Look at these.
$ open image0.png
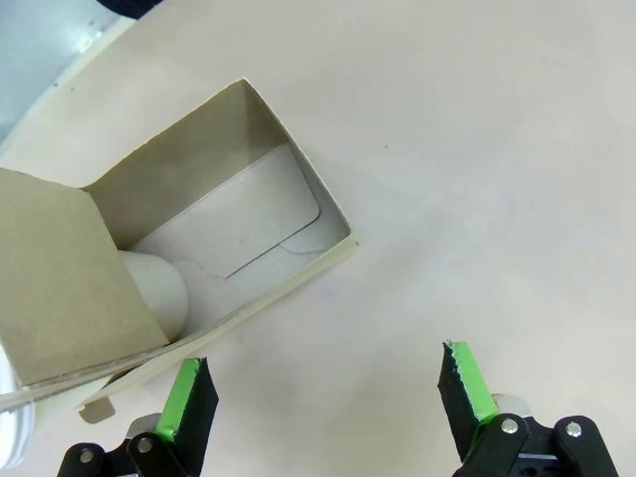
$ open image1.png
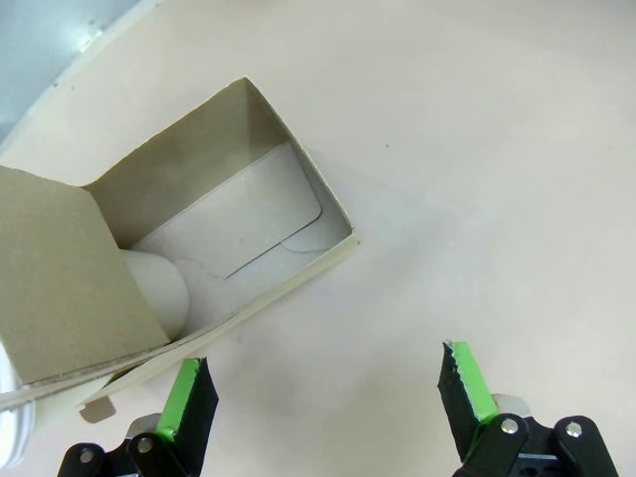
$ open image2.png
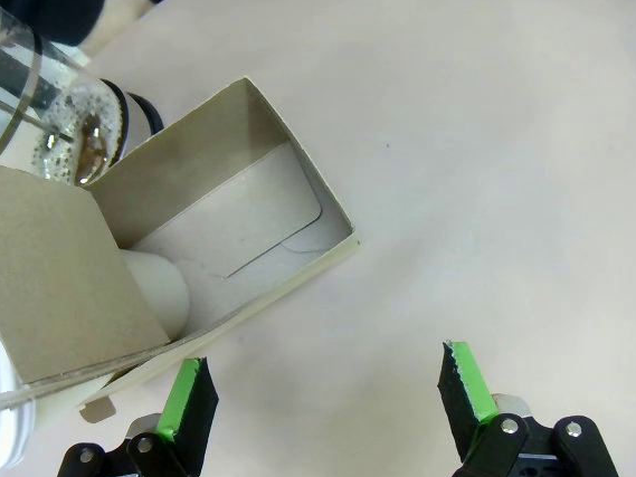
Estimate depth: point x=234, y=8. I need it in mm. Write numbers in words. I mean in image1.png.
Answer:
two hundred seventy-three millimetres
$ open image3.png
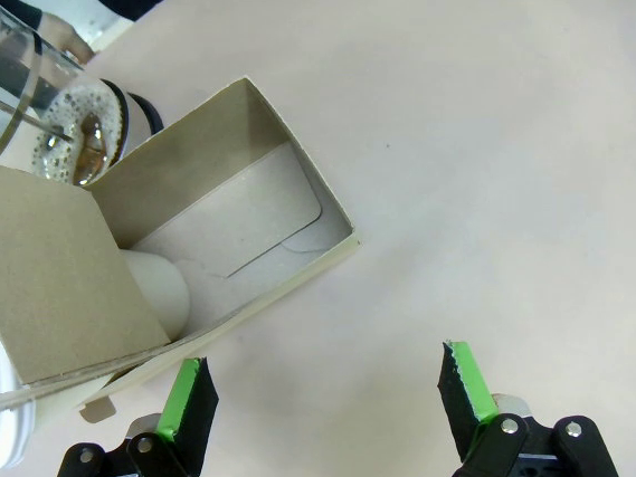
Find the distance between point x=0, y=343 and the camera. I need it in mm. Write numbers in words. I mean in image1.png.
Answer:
seventy-six millimetres
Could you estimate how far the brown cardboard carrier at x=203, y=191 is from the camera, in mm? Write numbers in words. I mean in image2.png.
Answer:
two hundred fifty-one millimetres
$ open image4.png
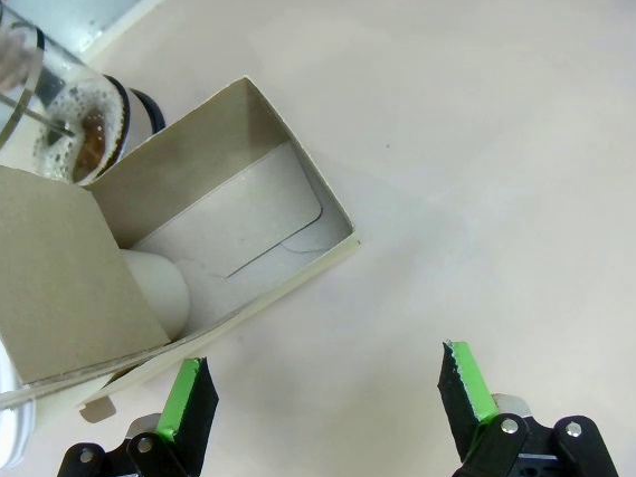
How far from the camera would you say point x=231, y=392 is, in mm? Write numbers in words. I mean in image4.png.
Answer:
two hundred forty-six millimetres
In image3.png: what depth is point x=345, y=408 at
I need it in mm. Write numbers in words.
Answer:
two hundred thirty-five millimetres
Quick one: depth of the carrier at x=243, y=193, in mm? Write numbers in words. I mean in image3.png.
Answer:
two hundred fifty-seven millimetres
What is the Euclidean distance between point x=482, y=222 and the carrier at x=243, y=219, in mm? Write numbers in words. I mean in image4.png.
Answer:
one hundred forty-nine millimetres
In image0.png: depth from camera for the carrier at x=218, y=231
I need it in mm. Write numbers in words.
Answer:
two hundred fifty-seven millimetres
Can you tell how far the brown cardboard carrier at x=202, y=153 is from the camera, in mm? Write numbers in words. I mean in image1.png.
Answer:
two hundred five millimetres
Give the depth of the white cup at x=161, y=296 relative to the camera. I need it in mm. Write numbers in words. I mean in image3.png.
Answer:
two hundred eighteen millimetres
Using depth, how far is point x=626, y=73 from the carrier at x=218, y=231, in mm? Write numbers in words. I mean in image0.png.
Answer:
three hundred twenty-two millimetres
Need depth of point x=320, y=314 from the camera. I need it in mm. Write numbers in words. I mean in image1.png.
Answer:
two hundred forty-two millimetres
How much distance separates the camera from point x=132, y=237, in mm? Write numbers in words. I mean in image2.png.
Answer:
two hundred fifty-one millimetres
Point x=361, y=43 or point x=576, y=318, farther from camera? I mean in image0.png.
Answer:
point x=361, y=43
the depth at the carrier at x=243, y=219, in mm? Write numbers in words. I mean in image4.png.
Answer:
two hundred fifty-five millimetres
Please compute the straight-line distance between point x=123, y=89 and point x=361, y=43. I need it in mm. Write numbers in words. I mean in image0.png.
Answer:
one hundred eighty-six millimetres
